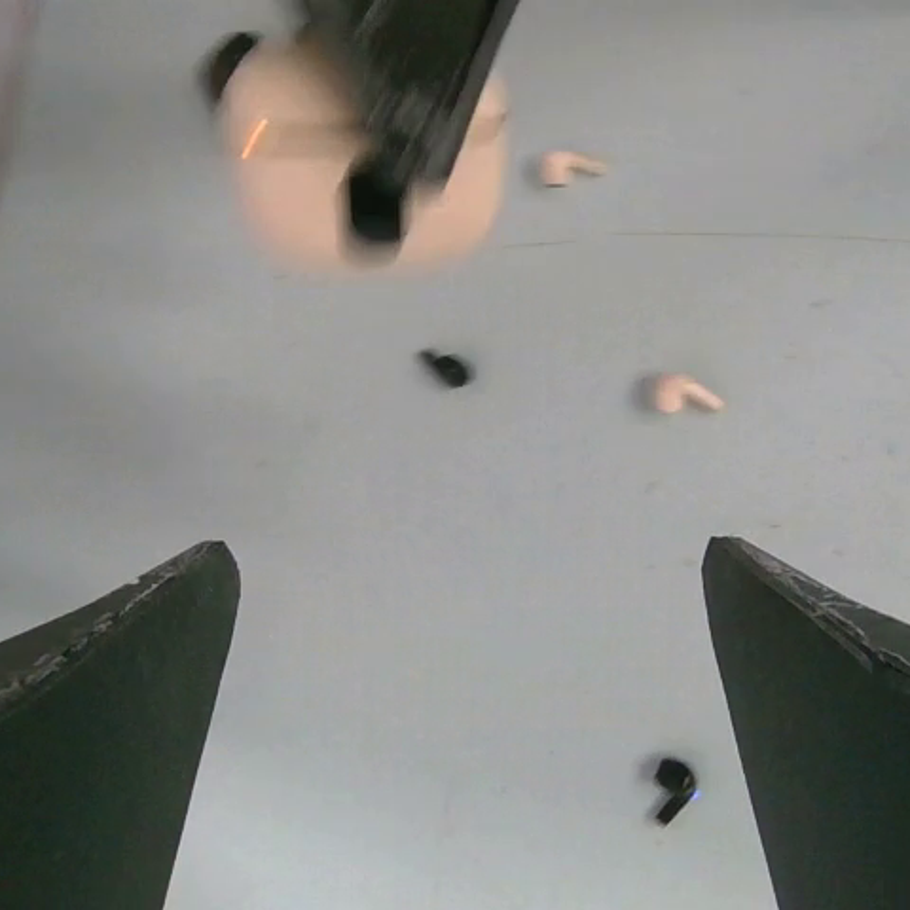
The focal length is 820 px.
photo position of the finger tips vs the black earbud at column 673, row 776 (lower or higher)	Higher
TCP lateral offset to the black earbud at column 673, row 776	Right: 9 centimeters
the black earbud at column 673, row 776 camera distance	36 centimeters
